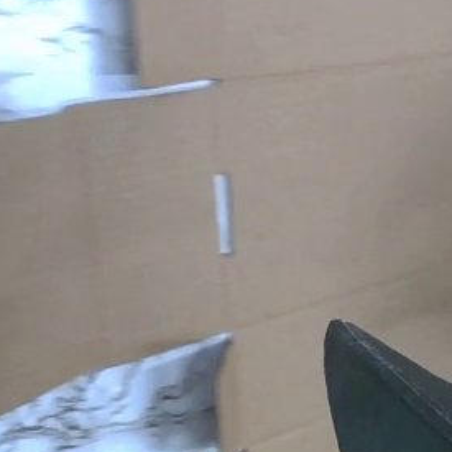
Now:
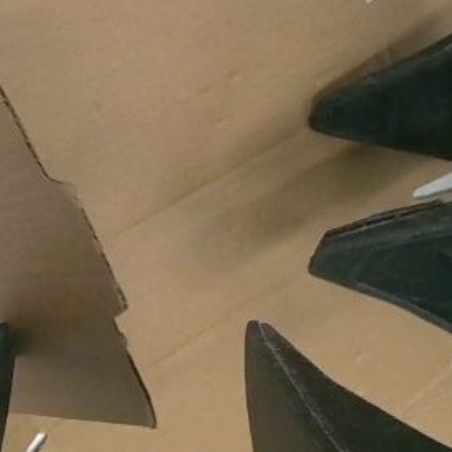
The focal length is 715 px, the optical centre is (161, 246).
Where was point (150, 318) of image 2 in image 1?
hidden
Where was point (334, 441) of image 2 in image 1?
on the gripper
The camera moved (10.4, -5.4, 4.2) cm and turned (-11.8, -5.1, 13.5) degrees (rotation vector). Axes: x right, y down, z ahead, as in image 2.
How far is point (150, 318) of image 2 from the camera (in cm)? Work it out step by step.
Match in image 1: hidden, so can't triangulate
Depth ≈ 24.9 cm
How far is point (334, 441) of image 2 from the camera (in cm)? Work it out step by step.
Match in image 1: it moves with the camera, so can't triangulate
Depth ≈ 8.5 cm
